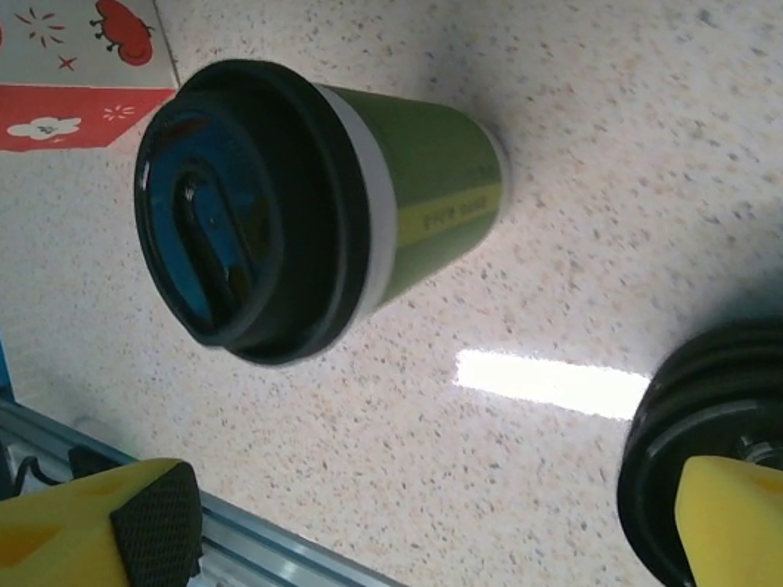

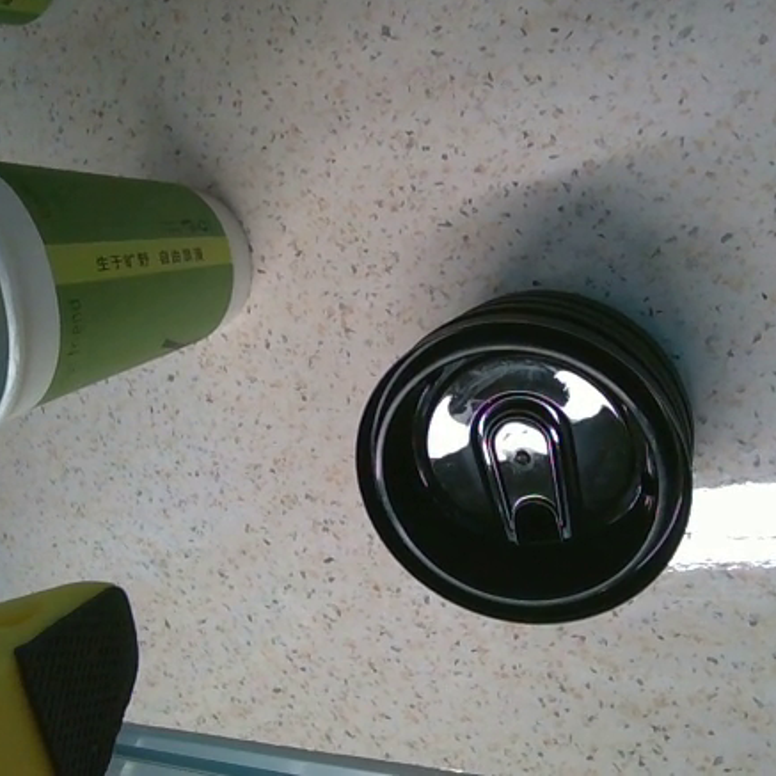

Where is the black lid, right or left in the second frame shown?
Right
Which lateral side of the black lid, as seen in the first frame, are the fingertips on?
Right
